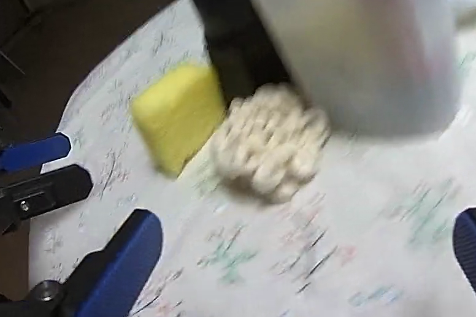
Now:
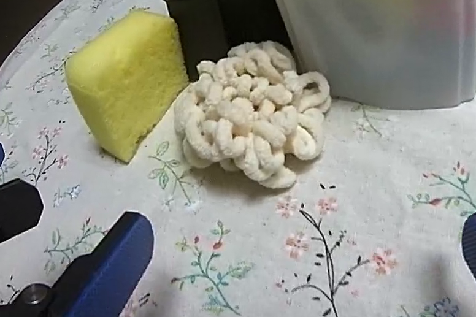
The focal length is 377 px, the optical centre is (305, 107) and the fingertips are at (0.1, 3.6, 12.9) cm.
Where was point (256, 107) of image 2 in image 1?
[268, 137]
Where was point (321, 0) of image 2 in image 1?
[313, 59]
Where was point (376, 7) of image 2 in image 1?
[352, 64]
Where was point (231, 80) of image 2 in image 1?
[252, 115]
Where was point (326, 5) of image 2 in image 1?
[317, 63]
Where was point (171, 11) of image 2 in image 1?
[212, 59]
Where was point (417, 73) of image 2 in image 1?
[388, 113]
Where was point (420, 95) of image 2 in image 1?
[394, 129]
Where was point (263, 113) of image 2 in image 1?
[272, 141]
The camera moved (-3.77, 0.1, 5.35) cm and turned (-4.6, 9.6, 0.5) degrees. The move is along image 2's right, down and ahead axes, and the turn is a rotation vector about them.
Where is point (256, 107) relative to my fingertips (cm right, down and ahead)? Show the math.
Match in image 1: (268, 137)
Lens distortion: small
With the camera's turn undone = (268, 137) rotated by (4.6, -9.6, -0.5) degrees = (203, 108)
Parallax in x = 203 - 256 = -53 px
Pixels from centre = 203 - 305 = -102 px
Depth = (focal length × move right - pixels from centre × move ahead) / parallax = (377 × (-3.77) - (-102) × 5.35) / (-53) = (-1421.29 - (-545.7)) / (-53) = -875.59 / (-53) = 16.5 cm
Right of the camera = (x - centre x) × depth / focal length = (256 - 305) × 16.5 / 377 = -2.1 cm
Down from the camera = (y - centre y) × depth / focal length = (107 - 107) × 16.5 / 377 = 0.0 cm
From the fingertips = (right, down, depth) - fingertips = (-2.1, 0.0, 16.5) - (0.1, 3.6, 12.9) = (-2.2, -3.6, 3.6) cm
Between the fingers? no
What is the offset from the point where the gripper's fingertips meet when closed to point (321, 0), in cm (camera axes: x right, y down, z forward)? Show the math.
Match in image 1: (313, 59)
Lens distortion: small
With the camera's turn undone = (313, 59) rotated by (4.6, -9.6, -0.5) degrees = (249, 27)
Parallax in x = 249 - 321 = -72 px
Pixels from centre = 249 - 305 = -56 px
Depth = (focal length × move right - pixels from centre × move ahead) / parallax = (377 × (-3.77) - (-56) × 5.35) / (-72) = (-1421.29 - (-299.6)) / (-72) = -1121.69 / (-72) = 15.6 cm
Right of the camera ≈ 0.7 cm
Down from the camera ≈ -4.6 cm
From the fingertips = (right, down, depth) - fingertips = (0.7, -4.6, 15.6) - (0.1, 3.6, 12.9) = (0.6, -8.2, 2.7) cm
Between the fingers? no
